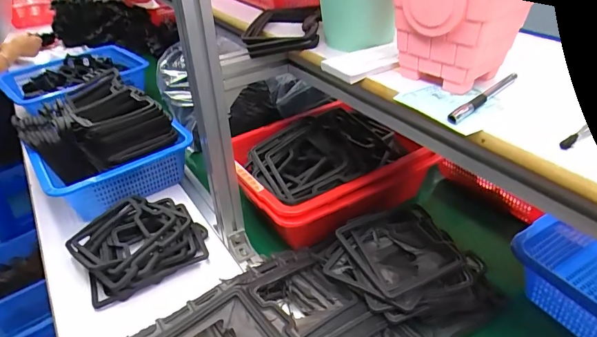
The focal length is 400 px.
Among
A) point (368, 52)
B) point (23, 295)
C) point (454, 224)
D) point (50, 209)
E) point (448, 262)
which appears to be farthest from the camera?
point (23, 295)

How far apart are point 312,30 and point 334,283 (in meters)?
0.390

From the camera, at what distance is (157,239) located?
0.730m

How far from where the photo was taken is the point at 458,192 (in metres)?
0.938

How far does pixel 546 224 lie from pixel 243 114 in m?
0.769

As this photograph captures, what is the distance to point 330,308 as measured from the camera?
1.965 ft

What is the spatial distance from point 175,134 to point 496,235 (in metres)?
0.765

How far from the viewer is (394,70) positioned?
0.514m

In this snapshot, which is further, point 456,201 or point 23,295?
point 23,295

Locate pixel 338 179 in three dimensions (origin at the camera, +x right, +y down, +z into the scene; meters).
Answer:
(0.071, 0.019, 0.725)

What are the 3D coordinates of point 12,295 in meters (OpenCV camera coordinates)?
(-0.985, 0.438, 1.390)

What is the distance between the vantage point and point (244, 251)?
758 mm

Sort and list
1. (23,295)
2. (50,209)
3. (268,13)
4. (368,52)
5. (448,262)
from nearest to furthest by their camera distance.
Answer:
(368,52), (448,262), (268,13), (50,209), (23,295)

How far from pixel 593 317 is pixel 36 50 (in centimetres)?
173.7

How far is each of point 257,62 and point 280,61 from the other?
4.0 centimetres

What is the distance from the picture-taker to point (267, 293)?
0.671 meters

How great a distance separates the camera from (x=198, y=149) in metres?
1.074

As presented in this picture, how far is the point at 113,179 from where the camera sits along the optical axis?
818mm

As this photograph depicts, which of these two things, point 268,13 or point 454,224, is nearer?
point 268,13

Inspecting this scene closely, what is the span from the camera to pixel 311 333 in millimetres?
552

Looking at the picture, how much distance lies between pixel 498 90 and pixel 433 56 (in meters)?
0.081

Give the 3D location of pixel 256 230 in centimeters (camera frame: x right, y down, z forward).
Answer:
(-10.0, 14.6, 94.9)

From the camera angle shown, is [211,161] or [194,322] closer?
[194,322]
